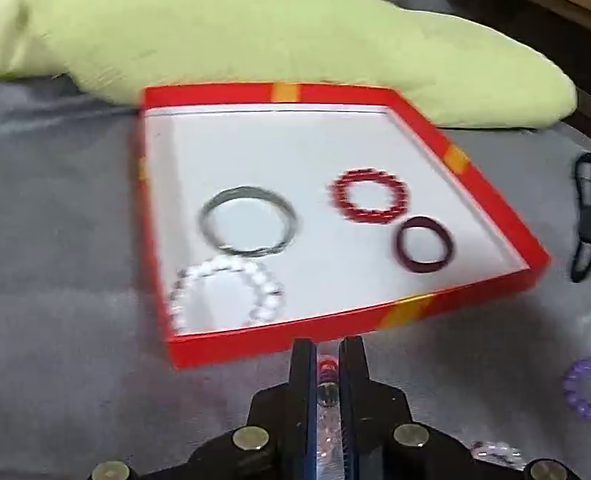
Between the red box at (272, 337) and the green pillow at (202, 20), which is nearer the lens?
The red box, by the look of it.
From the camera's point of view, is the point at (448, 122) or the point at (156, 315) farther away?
The point at (448, 122) is further away.
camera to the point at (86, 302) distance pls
Looks like 23.9 cm.
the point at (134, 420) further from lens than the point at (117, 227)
nope
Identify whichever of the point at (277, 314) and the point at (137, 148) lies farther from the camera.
The point at (137, 148), it's more distant.
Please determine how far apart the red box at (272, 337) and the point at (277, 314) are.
My estimate is 2.9 cm.
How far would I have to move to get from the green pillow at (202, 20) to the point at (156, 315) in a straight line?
Around 26.5 cm.
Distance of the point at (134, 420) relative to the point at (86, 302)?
approx 8.1 cm
